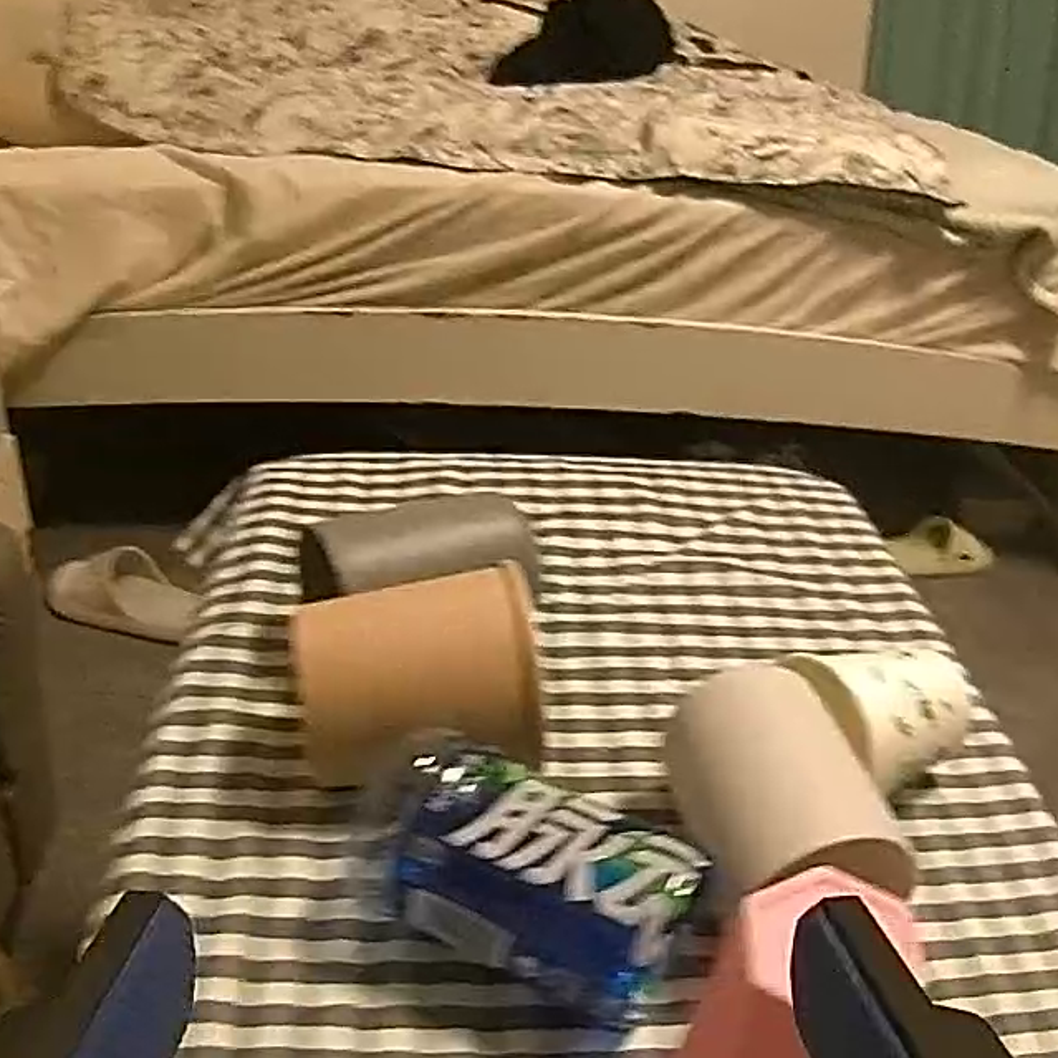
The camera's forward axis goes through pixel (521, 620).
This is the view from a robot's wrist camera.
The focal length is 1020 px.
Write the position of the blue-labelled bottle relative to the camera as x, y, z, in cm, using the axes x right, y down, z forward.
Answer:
(1.7, 7.0, 29.9)
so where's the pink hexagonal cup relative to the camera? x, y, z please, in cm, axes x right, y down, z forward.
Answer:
(6.7, 10.4, 24.0)
